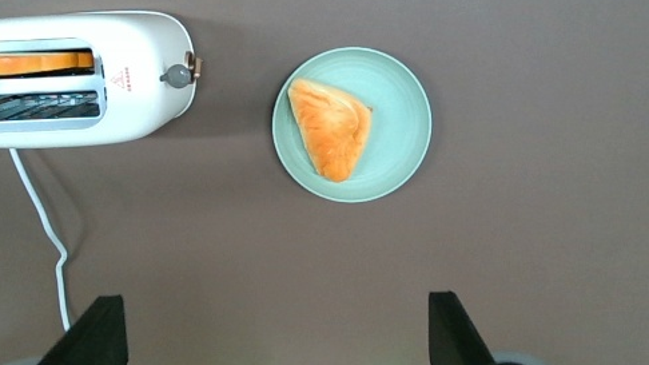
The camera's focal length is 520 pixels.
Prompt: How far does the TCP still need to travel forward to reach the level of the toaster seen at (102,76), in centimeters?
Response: 35.2 centimeters

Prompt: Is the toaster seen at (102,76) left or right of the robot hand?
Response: left

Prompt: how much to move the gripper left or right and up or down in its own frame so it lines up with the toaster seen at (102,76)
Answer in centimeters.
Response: 19.9 centimeters to the left, then 4.3 centimeters up

